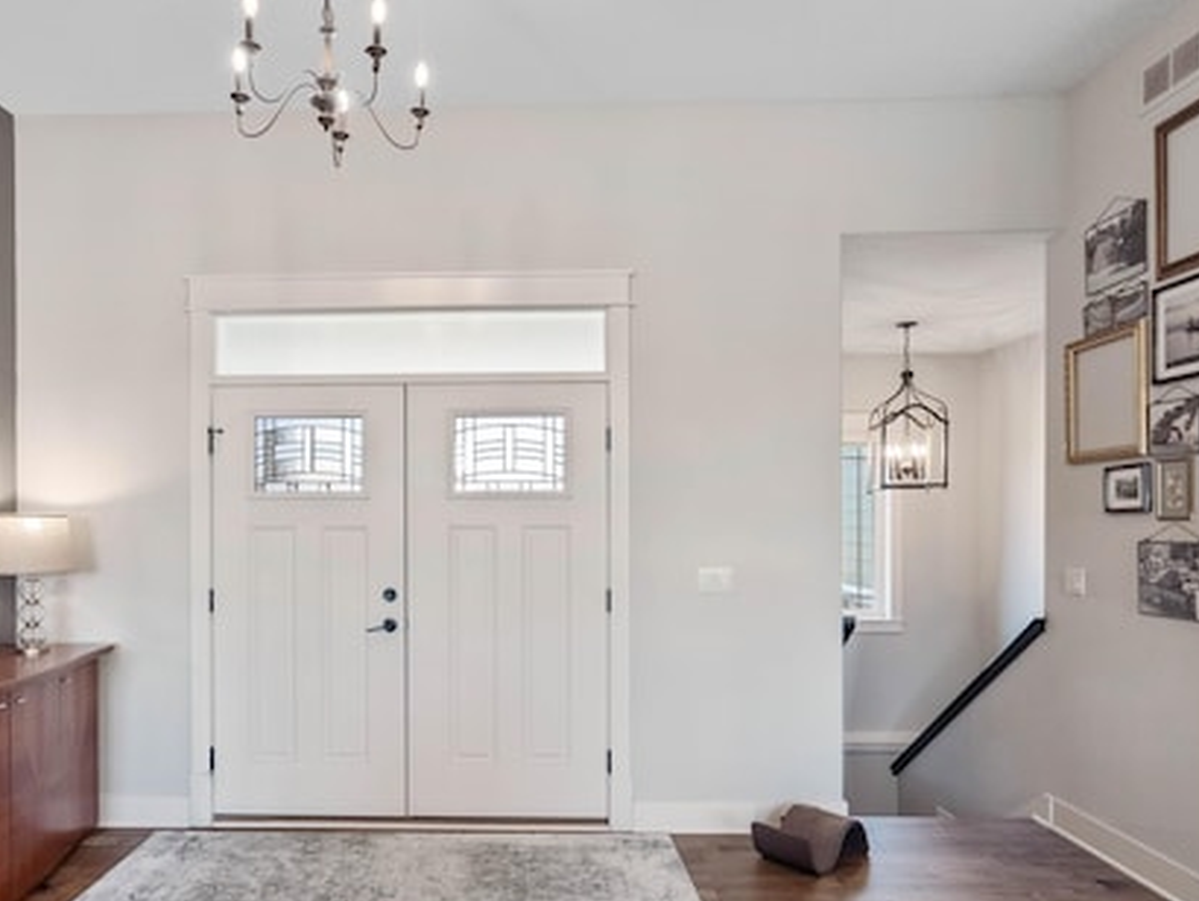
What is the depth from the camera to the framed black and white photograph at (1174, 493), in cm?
298.0
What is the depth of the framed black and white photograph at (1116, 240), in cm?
327.1
